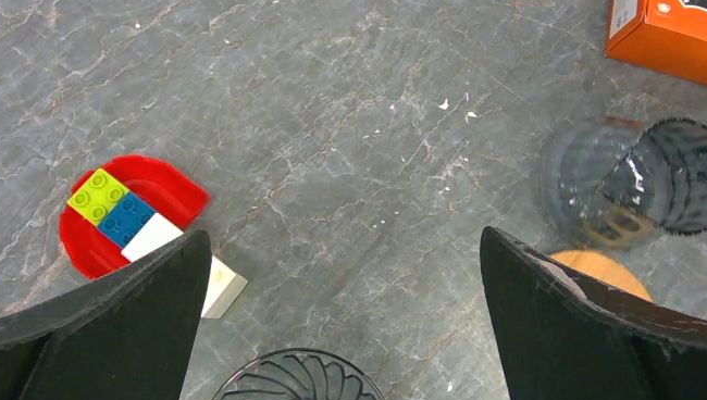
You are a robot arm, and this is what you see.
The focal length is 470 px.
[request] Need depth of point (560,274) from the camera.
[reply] 0.103 m
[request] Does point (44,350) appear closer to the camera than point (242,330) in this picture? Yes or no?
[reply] yes
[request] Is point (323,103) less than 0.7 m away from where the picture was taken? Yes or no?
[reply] yes
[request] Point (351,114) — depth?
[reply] 0.397 m
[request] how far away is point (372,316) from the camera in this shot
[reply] 0.358 m
